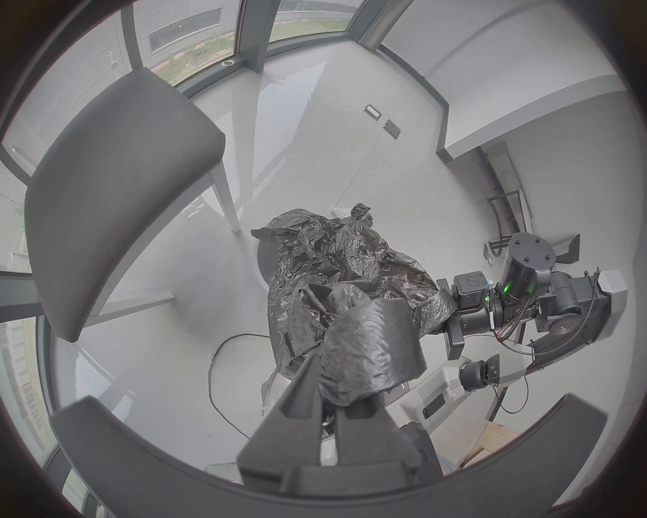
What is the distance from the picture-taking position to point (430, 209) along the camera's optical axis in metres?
0.992

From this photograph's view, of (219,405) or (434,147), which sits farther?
(434,147)

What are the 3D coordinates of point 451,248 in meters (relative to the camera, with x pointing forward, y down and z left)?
(1.057, -0.082, -0.904)

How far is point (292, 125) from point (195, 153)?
2.395 feet

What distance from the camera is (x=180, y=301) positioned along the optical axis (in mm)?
480

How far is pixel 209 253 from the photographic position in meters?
0.532

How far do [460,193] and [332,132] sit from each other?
1237 mm

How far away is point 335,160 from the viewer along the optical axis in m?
0.754

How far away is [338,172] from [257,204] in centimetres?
39.9

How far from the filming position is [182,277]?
49.0 centimetres

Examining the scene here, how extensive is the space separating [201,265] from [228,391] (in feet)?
1.559

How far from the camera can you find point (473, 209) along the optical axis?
4.311ft

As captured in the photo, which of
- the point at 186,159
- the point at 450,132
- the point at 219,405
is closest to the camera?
the point at 186,159

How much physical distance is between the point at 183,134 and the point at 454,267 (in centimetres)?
144.6

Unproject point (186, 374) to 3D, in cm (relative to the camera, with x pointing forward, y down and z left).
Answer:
(45.4, 40.9, 49.0)

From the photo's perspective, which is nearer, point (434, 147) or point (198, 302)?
point (198, 302)

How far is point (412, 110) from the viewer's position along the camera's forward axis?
1.110 metres

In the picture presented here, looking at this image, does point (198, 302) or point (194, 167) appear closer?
point (194, 167)

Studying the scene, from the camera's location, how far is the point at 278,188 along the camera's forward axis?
25.32 inches

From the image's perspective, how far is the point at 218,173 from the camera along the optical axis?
232mm

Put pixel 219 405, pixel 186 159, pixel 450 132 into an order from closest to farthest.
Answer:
pixel 186 159 → pixel 219 405 → pixel 450 132

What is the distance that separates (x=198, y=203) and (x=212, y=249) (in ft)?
0.578

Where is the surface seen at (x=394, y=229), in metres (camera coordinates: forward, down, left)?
(0.850, -0.158, -0.366)
